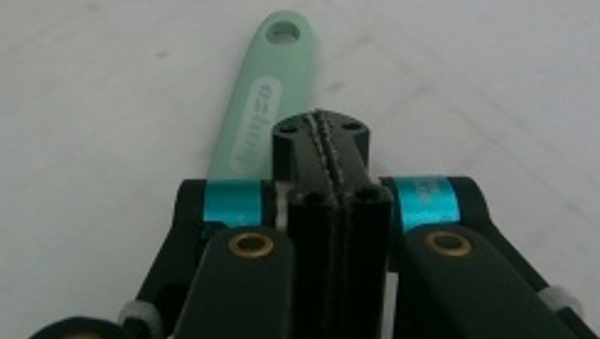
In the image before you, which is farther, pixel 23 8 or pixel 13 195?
pixel 23 8

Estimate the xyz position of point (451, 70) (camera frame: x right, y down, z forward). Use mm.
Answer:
(35, -24, 128)

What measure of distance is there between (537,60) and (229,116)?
74mm

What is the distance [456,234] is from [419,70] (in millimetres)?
68

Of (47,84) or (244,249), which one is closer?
(244,249)

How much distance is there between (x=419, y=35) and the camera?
0.13 m

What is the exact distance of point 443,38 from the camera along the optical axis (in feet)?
0.43

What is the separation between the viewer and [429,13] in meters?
0.14

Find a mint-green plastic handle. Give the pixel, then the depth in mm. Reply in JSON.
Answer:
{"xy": [266, 97], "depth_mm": 108}

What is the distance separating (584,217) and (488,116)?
0.03 m

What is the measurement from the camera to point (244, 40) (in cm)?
13.4

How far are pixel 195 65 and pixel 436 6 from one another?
0.06 m

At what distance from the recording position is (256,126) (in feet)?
0.34

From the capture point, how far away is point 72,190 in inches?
4.57

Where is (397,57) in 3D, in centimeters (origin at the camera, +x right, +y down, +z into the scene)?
(2.3, -2.7, 13.0)

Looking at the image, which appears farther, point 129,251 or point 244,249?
point 129,251

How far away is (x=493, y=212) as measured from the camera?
11.2cm

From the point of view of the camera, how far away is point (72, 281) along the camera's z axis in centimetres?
10.7
